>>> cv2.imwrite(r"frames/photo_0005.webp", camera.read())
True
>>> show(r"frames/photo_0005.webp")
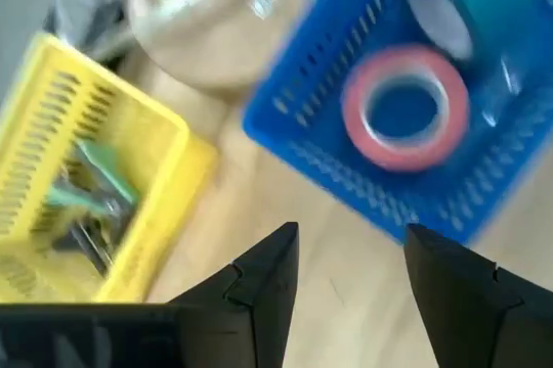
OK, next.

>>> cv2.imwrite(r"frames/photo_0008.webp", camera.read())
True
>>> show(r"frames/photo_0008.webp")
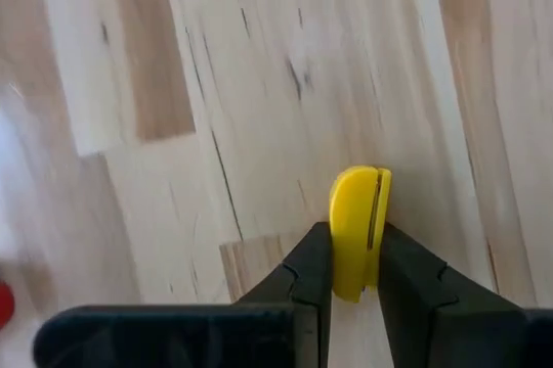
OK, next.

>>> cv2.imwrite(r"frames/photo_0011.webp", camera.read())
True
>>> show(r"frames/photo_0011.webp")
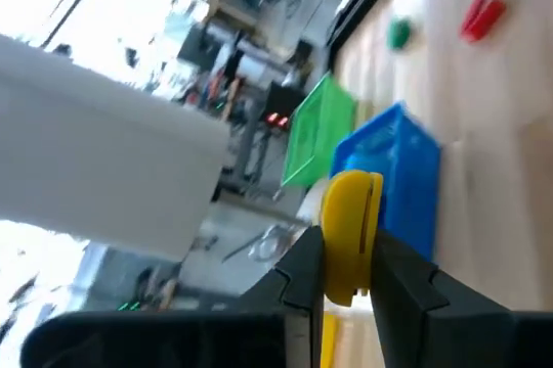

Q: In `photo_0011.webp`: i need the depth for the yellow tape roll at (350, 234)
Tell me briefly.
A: About 3.7in from the camera.
